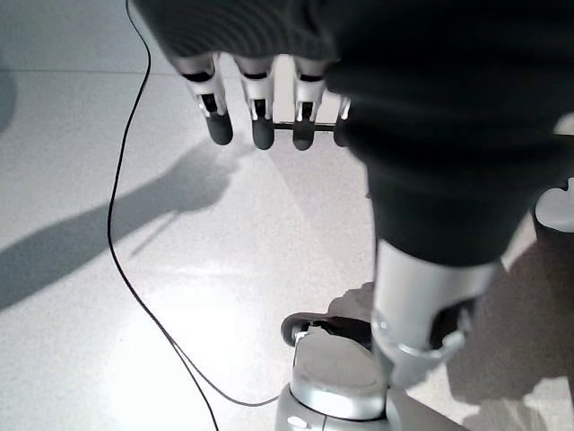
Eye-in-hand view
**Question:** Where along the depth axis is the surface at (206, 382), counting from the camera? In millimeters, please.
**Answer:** 476

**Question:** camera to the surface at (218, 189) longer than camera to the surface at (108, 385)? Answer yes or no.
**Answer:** Yes

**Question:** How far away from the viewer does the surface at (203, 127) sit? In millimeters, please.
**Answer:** 648

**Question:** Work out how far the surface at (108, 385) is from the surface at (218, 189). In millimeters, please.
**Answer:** 408

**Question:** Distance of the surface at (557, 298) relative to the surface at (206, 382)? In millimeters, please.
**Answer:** 631

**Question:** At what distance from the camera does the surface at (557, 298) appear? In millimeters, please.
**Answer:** 491

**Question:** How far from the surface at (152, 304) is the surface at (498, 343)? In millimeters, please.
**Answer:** 621

